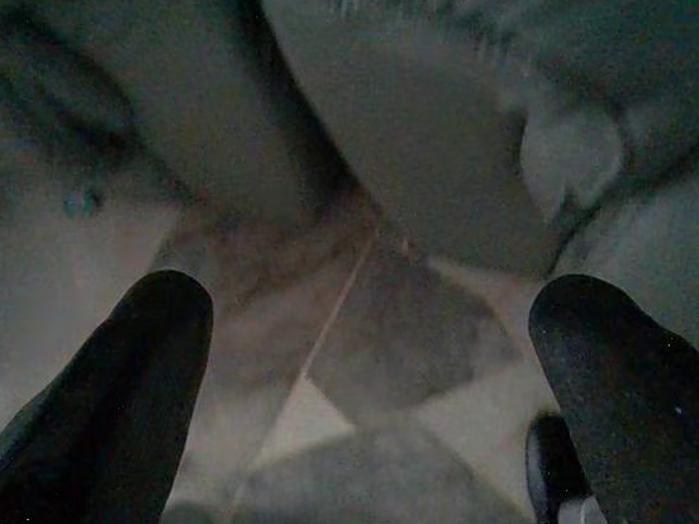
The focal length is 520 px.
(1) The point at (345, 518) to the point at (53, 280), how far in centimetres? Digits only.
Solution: 60.3
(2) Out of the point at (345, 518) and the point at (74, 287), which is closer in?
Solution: point at (345, 518)
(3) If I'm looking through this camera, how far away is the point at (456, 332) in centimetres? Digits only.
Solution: 66.5
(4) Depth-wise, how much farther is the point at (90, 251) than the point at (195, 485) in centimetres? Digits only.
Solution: 14.2
